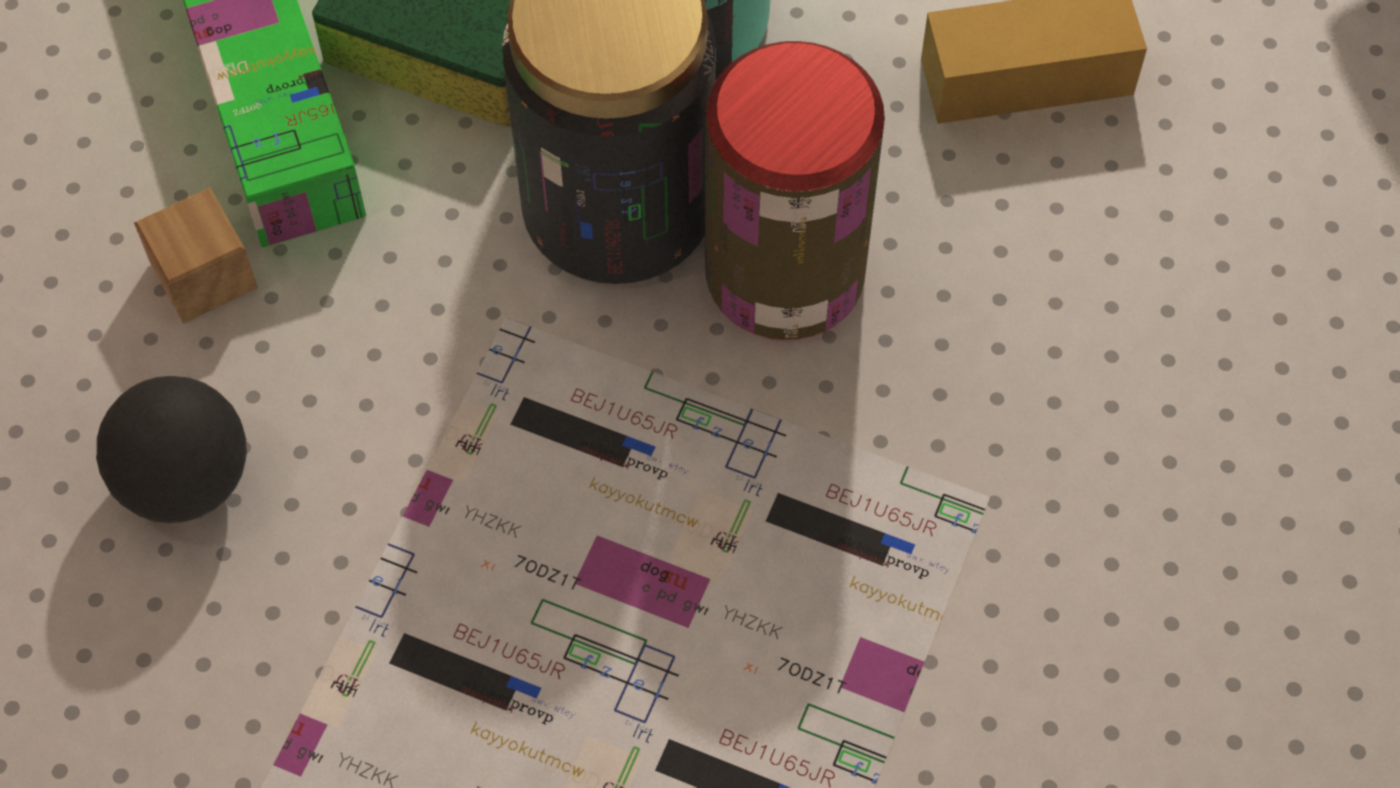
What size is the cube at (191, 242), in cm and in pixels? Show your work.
Real span: about 4.5 cm
Endpoints: (173, 204), (220, 305)
Span in pixels = sqrt((220 - 173)^2 + (305 - 204)^2) = 111 px
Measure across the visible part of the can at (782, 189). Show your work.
Real span: about 6.4 cm
Endpoints: (706, 189), (875, 191)
Span in pixels = sqrt((875 - 706)^2 + (191 - 189)^2) = 169 px
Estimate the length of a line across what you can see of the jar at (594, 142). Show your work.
Real span: about 7.4 cm
Endpoints: (513, 142), (705, 142)
Span in pixels = 705 - 513 = 192 px
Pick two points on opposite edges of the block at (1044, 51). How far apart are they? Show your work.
Real span: about 9.3 cm
Endpoints: (923, 69), (1143, 37)
Span in pixels = sqrt((1143 - 923)^2 + (69 - 37)^2) = 222 px
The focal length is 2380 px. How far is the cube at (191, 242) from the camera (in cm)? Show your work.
Depth = focal length * real span / span in pixels = 2380 * 4.5 / 111 = 96.5 cm
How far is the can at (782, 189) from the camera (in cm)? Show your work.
Depth = focal length * real span / span in pixels = 2380 * 6.4 / 169 = 90.1 cm
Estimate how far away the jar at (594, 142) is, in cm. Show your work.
Depth = focal length * real span / span in pixels = 2380 * 7.4 / 192 = 91.7 cm
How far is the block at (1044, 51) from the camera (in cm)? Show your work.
Depth = focal length * real span / span in pixels = 2380 * 9.3 / 222 = 99.7 cm
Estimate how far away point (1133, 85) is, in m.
1.017
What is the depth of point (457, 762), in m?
0.887
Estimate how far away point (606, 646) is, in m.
0.908
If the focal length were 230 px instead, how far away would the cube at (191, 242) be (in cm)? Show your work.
Depth = focal length * real span / span in pixels = 230 * 4.5 / 111 = 9.3 cm
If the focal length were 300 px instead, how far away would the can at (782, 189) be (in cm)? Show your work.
Depth = focal length * real span / span in pixels = 300 * 6.4 / 169 = 11.4 cm
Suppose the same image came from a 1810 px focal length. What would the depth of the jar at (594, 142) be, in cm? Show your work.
Depth = focal length * real span / span in pixels = 1810 * 7.4 / 192 = 69.8 cm
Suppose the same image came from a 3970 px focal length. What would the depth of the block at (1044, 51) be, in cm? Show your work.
Depth = focal length * real span / span in pixels = 3970 * 9.3 / 222 = 166.3 cm
